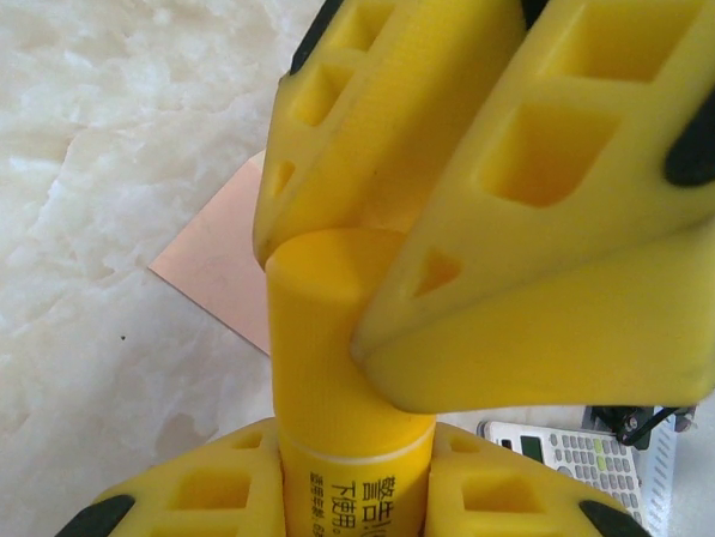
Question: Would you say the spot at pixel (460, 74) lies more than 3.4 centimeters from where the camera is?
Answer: Yes

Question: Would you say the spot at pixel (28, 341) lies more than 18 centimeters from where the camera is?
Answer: Yes

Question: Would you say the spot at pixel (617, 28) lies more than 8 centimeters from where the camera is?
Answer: No

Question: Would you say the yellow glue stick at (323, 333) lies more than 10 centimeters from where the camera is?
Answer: No

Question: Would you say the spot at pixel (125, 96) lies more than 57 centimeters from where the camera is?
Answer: No

